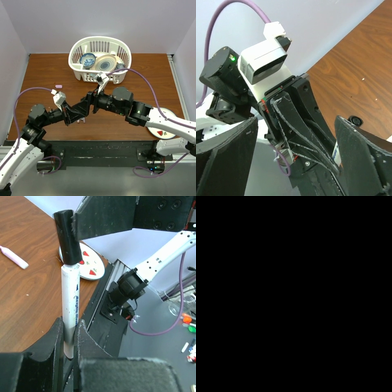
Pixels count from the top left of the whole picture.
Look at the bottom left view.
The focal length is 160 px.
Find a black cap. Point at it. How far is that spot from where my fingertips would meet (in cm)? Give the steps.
Where the fingertips would meet: at (70, 321), depth ≈ 14.8 cm
Black cap: at (67, 236), depth ≈ 9.0 cm
Forward = object depth - fingertip depth = 9.0 - 14.8 = -5.8 cm
Right of the fingertips ≈ 0.2 cm
Down from the fingertips ≈ -5.8 cm
Straight-line distance = sqrt(forward^2 + right^2 + down^2) = sqrt((-5.8)^2 + 0.2^2 + (-5.8)^2) = 8.2 cm
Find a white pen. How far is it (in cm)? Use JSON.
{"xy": [70, 298], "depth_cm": 11.1}
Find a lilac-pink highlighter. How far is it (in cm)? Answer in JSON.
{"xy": [13, 257], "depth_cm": 46.7}
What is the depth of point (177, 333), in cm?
69.2
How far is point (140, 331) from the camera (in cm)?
57.1
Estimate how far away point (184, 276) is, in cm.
72.9
